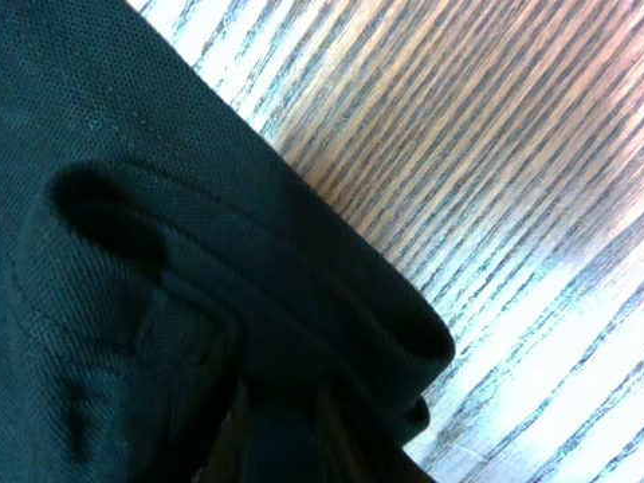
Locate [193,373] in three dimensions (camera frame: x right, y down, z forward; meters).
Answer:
(-0.026, 0.027, 0.087)

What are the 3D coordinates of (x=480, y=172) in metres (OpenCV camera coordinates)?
(0.031, -0.014, 0.089)

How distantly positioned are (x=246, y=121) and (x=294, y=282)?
0.03m

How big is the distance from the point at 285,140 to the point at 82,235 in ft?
0.14

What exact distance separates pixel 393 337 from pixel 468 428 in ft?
0.10

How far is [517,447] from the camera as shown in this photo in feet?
0.33

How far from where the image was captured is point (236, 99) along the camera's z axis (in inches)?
3.35

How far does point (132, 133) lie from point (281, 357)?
5.4 cm

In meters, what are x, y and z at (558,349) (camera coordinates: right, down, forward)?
(0.050, 0.023, 0.097)

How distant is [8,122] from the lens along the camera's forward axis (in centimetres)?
8.0

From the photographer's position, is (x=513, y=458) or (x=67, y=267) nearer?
(x=67, y=267)

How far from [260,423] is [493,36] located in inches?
3.53

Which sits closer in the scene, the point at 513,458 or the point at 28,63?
the point at 28,63

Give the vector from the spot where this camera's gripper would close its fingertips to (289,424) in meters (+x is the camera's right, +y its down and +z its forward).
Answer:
(0.002, 0.005, -0.001)

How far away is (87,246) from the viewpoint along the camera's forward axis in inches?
3.04

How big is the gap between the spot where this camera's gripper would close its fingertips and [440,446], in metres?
0.04

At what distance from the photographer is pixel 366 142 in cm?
8.7

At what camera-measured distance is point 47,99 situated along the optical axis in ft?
0.26

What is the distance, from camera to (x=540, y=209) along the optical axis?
0.09m

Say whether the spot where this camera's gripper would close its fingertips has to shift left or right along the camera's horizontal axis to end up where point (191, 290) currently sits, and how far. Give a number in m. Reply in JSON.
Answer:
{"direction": "left", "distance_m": 0.018}

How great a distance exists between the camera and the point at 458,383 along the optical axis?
98 millimetres

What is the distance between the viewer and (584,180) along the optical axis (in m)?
0.09
